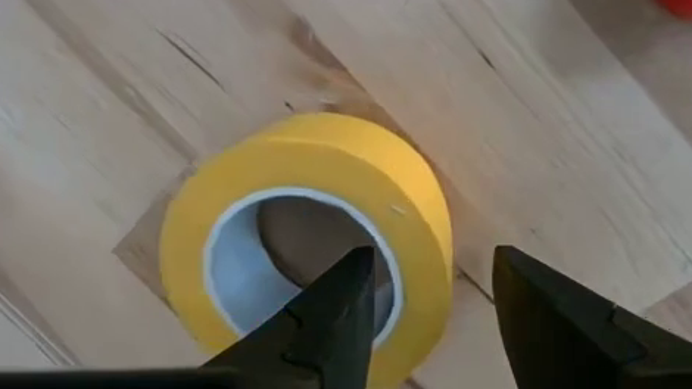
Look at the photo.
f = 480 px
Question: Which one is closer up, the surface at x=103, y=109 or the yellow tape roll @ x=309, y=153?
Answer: Comparing the surface at x=103, y=109 with the yellow tape roll @ x=309, y=153, the nearer to the camera is the yellow tape roll @ x=309, y=153.

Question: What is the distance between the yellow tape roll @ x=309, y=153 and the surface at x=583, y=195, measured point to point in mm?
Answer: The Euclidean distance from the yellow tape roll @ x=309, y=153 to the surface at x=583, y=195 measures 68 mm.

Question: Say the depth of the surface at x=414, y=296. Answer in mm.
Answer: The surface at x=414, y=296 sits 100 mm from the camera.

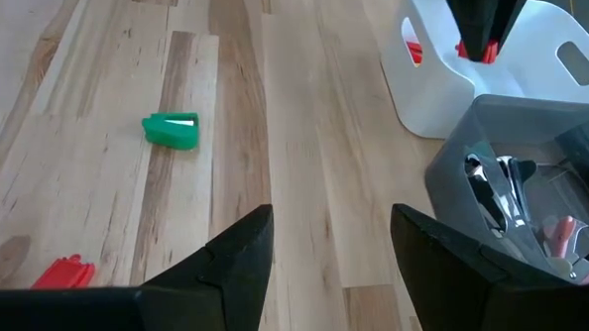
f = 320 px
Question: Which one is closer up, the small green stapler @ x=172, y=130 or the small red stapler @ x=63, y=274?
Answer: Comparing the small green stapler @ x=172, y=130 with the small red stapler @ x=63, y=274, the nearer to the camera is the small red stapler.

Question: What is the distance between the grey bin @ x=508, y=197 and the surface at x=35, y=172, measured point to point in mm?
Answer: The Euclidean distance from the grey bin @ x=508, y=197 to the surface at x=35, y=172 measures 300 mm.

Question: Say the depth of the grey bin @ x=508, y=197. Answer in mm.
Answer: The grey bin @ x=508, y=197 sits 185 mm from the camera.

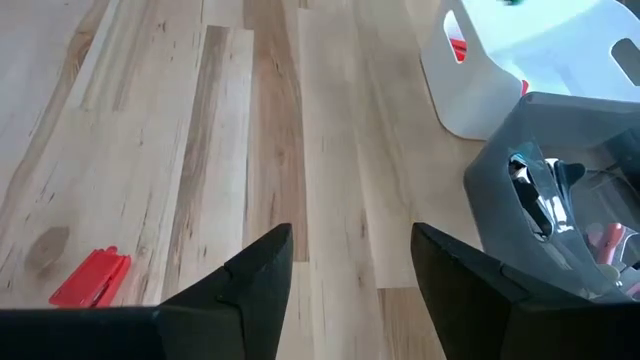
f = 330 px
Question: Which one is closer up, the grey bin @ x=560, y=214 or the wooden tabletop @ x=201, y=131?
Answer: Comparing the grey bin @ x=560, y=214 with the wooden tabletop @ x=201, y=131, the nearer to the camera is the grey bin.

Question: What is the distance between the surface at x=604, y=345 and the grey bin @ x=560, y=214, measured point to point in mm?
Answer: The Euclidean distance from the surface at x=604, y=345 to the grey bin @ x=560, y=214 measures 166 mm.

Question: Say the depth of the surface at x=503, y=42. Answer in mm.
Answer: The surface at x=503, y=42 sits 352 mm from the camera.

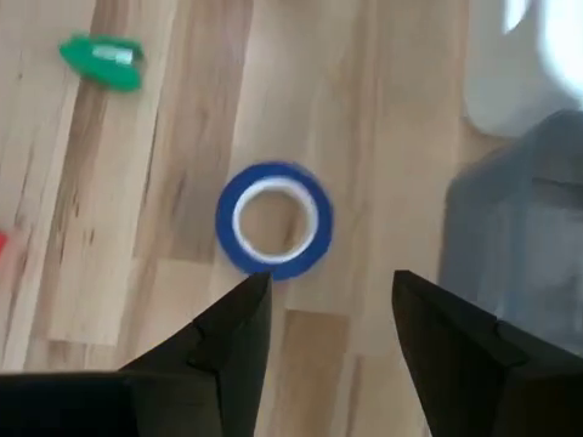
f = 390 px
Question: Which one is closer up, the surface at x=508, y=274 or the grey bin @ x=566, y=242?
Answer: Comparing the surface at x=508, y=274 with the grey bin @ x=566, y=242, the nearer to the camera is the surface at x=508, y=274.

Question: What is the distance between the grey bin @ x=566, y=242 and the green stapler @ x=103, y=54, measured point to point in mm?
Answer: The Euclidean distance from the grey bin @ x=566, y=242 to the green stapler @ x=103, y=54 measures 295 mm.

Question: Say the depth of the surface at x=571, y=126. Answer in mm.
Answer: The surface at x=571, y=126 sits 174 mm from the camera.

